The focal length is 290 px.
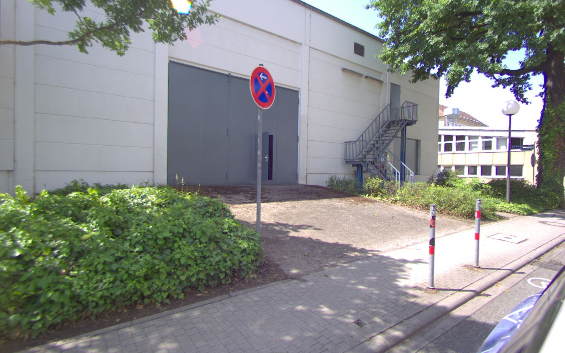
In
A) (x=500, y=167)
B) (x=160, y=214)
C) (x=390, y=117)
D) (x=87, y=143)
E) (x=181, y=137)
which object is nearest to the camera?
(x=160, y=214)

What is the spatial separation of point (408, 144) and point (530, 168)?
18.4 meters

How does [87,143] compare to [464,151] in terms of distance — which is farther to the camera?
[464,151]

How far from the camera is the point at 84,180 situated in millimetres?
8557

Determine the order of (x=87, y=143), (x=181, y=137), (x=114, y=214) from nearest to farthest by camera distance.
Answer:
(x=114, y=214)
(x=87, y=143)
(x=181, y=137)

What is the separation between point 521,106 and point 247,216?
10.8m

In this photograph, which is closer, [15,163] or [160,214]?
[160,214]

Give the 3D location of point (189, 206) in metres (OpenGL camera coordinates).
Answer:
(-1.45, -0.51, -4.71)

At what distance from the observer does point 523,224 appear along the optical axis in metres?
7.81

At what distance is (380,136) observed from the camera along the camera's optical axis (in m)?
16.1

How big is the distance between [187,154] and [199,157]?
488 mm

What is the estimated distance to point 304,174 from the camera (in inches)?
530

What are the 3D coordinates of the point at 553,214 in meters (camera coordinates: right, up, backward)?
(9.17, -1.34, -9.77)

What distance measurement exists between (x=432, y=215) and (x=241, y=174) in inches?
269

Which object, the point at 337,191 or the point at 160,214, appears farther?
the point at 337,191

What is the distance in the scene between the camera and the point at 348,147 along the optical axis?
1516 cm

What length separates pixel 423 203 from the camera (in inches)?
370

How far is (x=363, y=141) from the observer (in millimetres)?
16062

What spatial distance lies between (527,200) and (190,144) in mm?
13029

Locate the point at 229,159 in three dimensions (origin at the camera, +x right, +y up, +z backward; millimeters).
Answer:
(-1917, 517, -11375)

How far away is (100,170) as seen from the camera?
876cm

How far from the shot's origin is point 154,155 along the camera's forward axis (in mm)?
9635

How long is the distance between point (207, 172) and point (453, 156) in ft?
99.6
